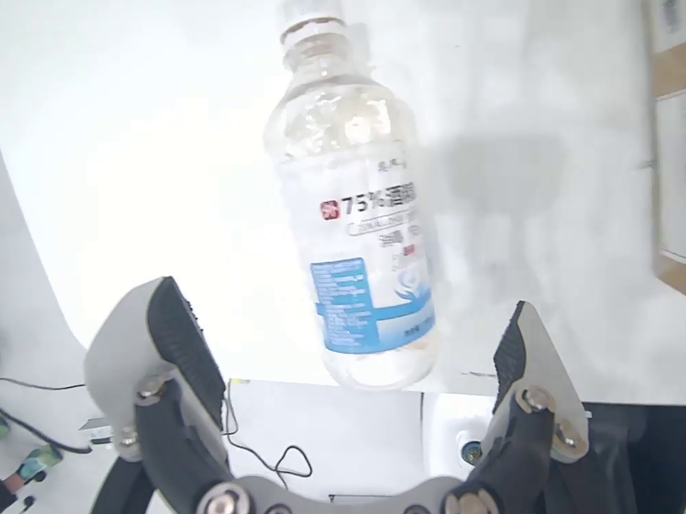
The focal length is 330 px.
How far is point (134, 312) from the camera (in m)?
0.099
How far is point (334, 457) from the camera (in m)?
1.164
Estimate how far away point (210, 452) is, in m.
0.079
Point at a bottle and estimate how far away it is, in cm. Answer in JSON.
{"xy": [337, 132], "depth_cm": 13.2}
